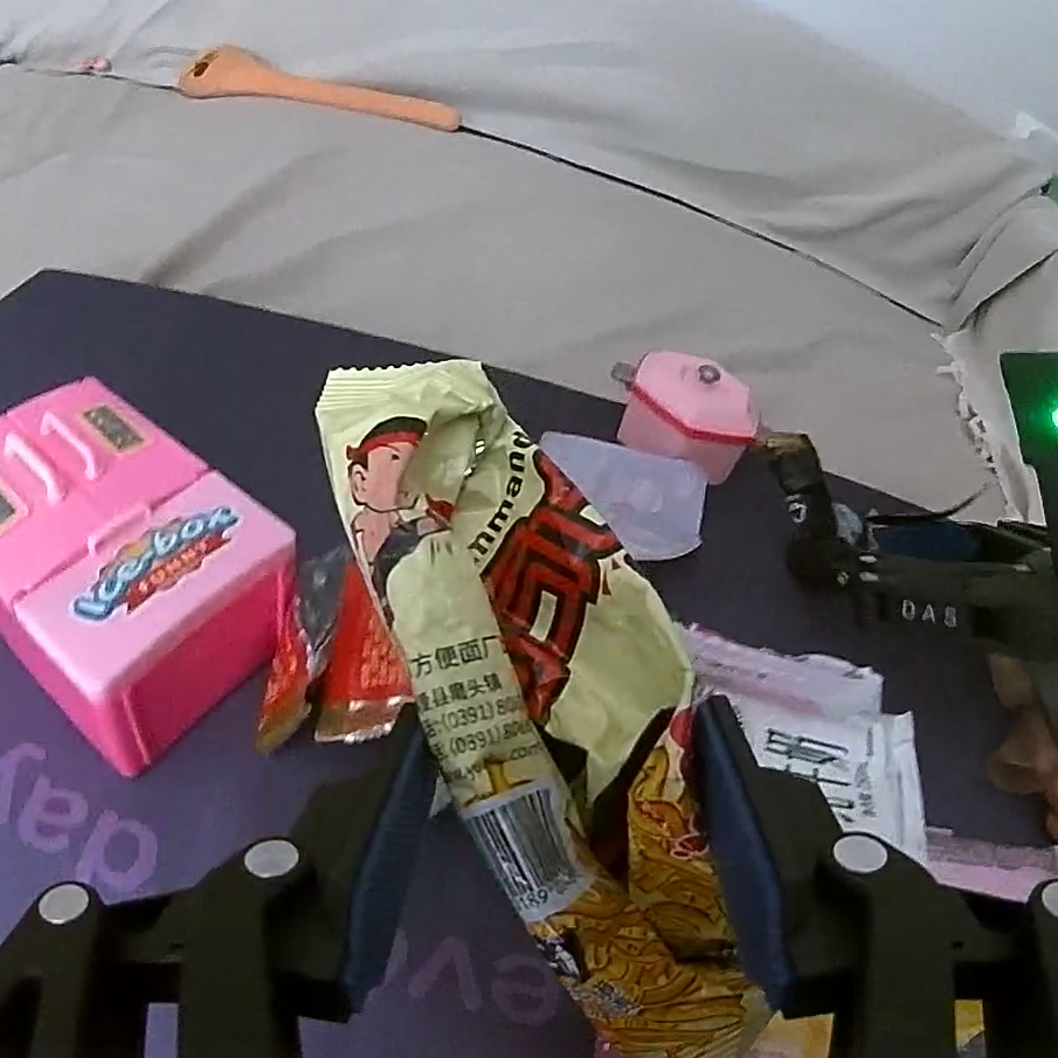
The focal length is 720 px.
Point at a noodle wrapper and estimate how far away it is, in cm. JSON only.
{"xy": [526, 629], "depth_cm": 12.1}
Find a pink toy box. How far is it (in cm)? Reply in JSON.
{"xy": [124, 566], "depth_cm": 15.5}
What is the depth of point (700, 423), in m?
0.314
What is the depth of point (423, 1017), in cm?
14.3
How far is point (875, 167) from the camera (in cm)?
73.0
